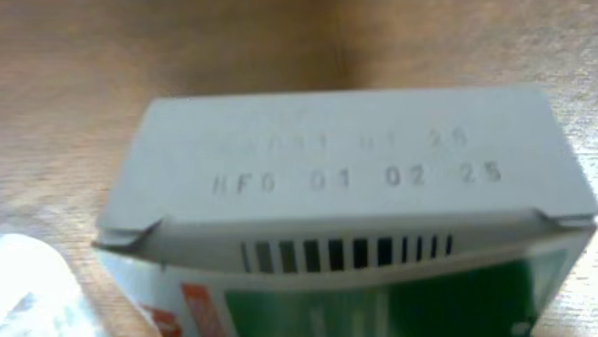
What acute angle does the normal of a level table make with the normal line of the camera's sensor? ~34°
